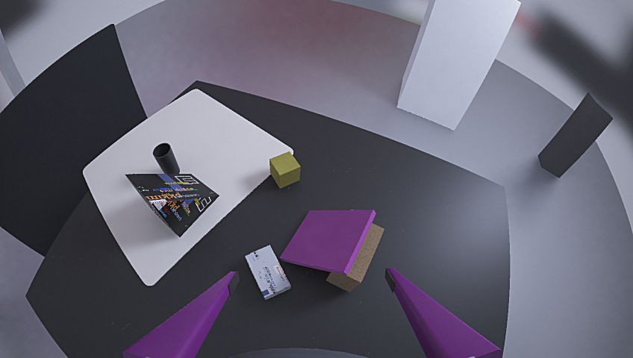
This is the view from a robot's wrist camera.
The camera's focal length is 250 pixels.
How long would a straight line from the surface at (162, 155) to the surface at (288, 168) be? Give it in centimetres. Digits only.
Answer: 21.8
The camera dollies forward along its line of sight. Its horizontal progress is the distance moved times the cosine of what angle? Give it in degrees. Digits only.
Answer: 54
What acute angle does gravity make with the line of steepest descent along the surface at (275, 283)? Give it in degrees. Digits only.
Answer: 90
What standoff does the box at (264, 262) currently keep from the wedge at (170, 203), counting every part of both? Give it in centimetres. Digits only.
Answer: 10.1
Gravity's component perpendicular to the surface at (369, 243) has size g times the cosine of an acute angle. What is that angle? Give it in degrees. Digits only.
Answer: 0
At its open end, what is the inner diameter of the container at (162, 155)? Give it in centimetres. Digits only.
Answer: 2.9
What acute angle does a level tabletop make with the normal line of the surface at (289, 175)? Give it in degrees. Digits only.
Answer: 1
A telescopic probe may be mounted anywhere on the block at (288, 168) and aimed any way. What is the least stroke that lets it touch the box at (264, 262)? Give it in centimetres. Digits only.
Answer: 10.2
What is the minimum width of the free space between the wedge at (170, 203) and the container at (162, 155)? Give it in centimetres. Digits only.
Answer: 1.7
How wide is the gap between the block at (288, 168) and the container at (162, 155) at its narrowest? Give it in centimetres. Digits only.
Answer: 15.9
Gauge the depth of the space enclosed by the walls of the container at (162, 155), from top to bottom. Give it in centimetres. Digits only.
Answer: 5.4
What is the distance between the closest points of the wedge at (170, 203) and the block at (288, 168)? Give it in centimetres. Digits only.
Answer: 9.1
